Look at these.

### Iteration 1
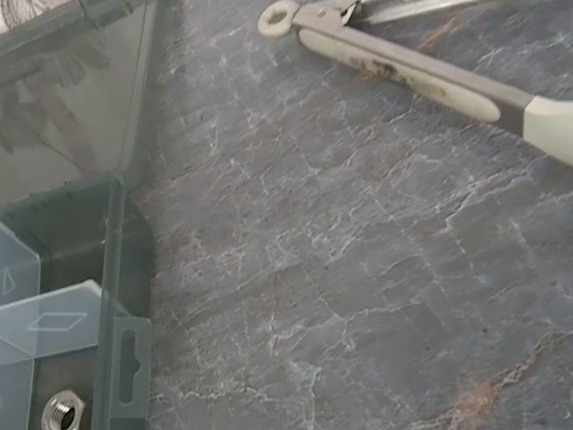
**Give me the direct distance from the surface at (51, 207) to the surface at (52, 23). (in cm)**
roughly 20.2 cm

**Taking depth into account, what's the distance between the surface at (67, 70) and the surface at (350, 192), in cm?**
roughly 24.2 cm

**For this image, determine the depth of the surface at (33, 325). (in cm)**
roughly 26.9 cm

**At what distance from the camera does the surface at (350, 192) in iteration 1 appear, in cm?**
roughly 29.9 cm


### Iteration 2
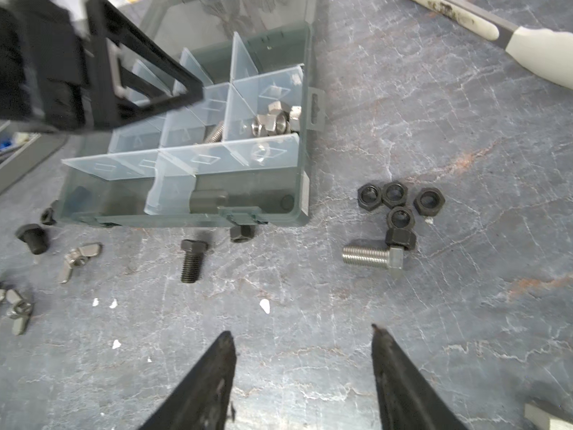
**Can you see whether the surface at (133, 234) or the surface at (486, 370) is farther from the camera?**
the surface at (133, 234)

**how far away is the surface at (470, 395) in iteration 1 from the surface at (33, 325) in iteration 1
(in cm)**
roughly 19.5 cm


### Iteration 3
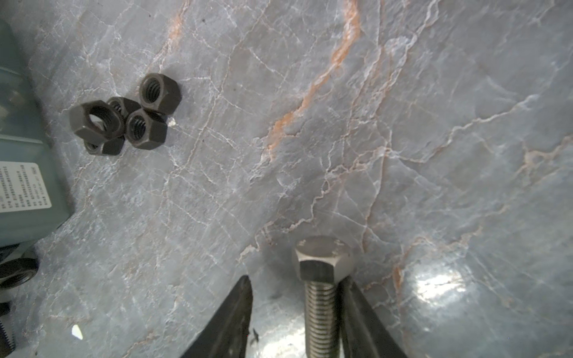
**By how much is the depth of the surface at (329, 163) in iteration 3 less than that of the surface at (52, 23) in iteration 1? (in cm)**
34.6 cm

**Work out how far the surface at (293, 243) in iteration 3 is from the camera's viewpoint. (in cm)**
roughly 10.5 cm

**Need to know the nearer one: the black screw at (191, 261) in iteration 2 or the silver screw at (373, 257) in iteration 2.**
the silver screw

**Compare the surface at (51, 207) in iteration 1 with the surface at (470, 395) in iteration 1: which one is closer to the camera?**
the surface at (470, 395) in iteration 1

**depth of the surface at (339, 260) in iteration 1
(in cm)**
roughly 28.2 cm

